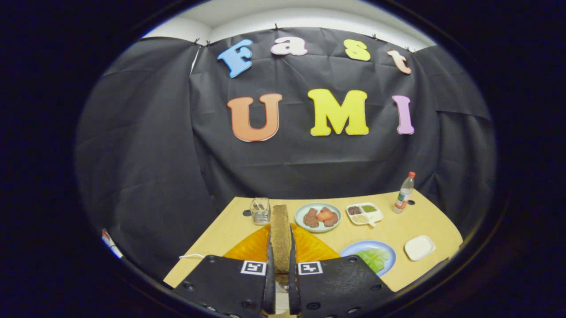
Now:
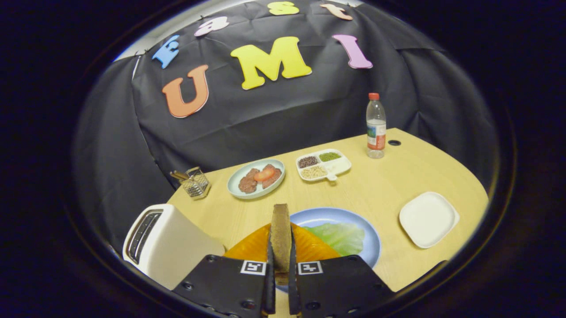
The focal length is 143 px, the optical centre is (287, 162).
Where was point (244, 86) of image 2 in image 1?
[312, 132]
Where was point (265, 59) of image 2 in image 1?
[336, 110]
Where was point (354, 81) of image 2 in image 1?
[396, 145]
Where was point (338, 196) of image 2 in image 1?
[374, 235]
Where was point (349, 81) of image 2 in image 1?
[393, 145]
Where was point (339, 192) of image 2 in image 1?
[375, 232]
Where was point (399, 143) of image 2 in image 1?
[414, 202]
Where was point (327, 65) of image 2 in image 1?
[381, 128]
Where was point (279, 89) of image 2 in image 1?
[339, 142]
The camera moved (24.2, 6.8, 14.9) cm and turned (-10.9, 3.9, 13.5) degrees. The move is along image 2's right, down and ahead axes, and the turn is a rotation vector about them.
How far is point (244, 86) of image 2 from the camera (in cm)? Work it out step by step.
Same point in image 1: (312, 132)
Lens distortion: too large to triangulate
Depth ≈ 58.5 cm
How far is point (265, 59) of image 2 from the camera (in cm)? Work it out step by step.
Same point in image 1: (336, 110)
Lens distortion: too large to triangulate
Depth ≈ 52.0 cm
